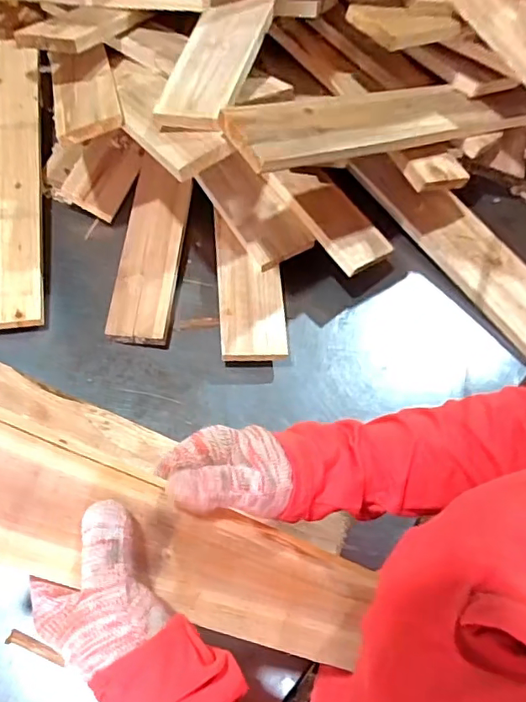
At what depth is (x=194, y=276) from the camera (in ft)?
2.449

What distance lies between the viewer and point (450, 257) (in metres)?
0.768

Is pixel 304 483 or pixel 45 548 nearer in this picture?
pixel 45 548

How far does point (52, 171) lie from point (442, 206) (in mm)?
548

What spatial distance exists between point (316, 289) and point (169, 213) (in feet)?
0.741

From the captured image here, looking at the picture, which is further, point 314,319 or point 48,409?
point 314,319

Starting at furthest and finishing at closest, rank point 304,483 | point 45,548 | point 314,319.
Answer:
point 314,319 → point 304,483 → point 45,548

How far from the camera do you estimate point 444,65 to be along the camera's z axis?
2.608ft

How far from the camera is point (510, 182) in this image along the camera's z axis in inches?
32.82

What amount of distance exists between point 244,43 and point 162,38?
19.5 cm

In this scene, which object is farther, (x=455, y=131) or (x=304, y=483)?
(x=455, y=131)

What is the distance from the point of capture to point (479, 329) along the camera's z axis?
733mm

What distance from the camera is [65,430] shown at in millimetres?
583

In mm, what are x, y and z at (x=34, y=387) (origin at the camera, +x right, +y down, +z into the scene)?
(-281, 46, 612)

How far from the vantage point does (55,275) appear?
72.7 cm

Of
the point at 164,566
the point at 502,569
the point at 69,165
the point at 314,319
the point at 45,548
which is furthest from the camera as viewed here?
the point at 69,165

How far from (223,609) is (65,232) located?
2.018 feet

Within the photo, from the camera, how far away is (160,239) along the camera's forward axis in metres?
0.731

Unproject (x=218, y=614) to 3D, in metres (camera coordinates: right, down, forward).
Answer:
(-0.029, 0.174, 0.317)

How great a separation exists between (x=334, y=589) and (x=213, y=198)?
21.32 inches

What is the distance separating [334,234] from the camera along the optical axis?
72.9 cm

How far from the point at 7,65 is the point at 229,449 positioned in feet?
2.648

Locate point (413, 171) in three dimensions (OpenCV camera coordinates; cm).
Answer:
(16.7, -19.5, 70.2)
